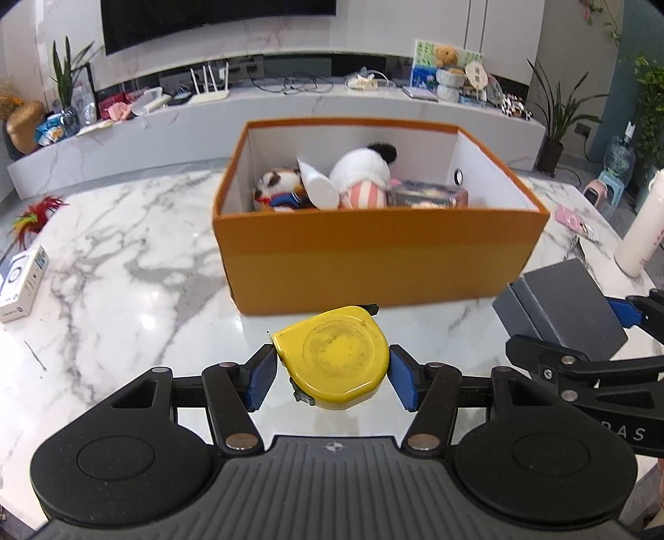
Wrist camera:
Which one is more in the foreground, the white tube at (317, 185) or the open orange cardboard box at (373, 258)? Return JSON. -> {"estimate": "open orange cardboard box"}
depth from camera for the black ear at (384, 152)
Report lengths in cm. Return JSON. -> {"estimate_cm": 35.7}
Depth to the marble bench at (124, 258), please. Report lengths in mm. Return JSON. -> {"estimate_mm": 339}
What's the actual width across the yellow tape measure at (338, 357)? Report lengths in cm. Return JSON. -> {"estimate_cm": 4.7}
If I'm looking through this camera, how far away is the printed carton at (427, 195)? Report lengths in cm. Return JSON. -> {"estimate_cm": 32.7}
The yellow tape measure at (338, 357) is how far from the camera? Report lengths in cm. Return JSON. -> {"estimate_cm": 13.7}
